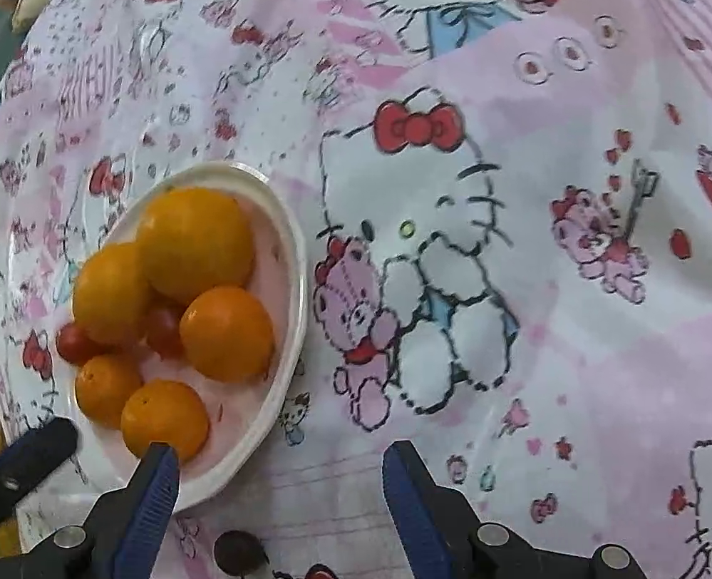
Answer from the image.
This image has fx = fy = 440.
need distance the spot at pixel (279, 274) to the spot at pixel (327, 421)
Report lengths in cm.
Estimated: 7.5 centimeters.

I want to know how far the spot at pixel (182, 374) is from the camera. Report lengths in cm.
Roughly 23.0 centimeters from the viewpoint.

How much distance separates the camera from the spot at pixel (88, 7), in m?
0.440 meters from the camera.

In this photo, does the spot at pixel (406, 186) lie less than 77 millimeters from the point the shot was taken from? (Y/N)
N.

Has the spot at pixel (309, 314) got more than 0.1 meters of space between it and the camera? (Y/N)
Y.

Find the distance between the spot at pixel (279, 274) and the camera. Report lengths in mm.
Approximately 208 millimeters.

